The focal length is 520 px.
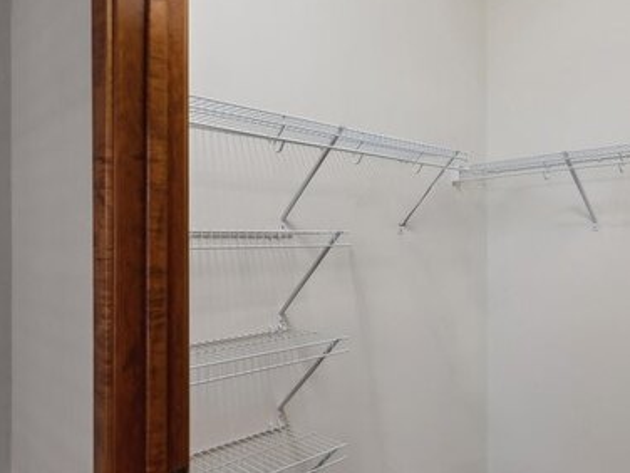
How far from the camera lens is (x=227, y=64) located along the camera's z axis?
1.71 m

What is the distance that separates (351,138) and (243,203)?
0.44m

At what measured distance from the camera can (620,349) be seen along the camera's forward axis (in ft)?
6.93

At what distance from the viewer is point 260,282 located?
178 centimetres

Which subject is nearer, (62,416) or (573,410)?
(62,416)

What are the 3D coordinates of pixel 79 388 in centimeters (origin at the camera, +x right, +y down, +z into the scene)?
(-40, 26, 96)

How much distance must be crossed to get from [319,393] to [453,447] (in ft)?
2.93

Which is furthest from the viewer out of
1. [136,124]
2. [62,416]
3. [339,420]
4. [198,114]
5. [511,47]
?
[511,47]

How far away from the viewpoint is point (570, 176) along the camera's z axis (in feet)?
7.36

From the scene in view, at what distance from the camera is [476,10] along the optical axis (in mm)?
2559

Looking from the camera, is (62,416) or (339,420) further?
(339,420)

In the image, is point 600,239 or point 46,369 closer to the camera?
point 46,369

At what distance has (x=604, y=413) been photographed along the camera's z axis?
2158 mm

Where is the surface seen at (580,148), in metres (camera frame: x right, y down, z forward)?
(1.21, -0.40, 2.25)

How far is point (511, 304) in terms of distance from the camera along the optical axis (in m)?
2.50

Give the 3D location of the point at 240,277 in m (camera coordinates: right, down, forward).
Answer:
(-0.23, 0.13, 1.73)

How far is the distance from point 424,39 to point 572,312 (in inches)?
55.5

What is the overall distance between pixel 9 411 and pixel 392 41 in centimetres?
183

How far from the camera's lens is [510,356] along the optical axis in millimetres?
2505

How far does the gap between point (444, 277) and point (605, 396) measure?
86 cm

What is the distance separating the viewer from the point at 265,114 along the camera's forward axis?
1.59m

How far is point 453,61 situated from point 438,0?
279mm

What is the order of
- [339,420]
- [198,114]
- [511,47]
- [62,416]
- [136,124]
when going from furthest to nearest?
[511,47], [339,420], [198,114], [62,416], [136,124]
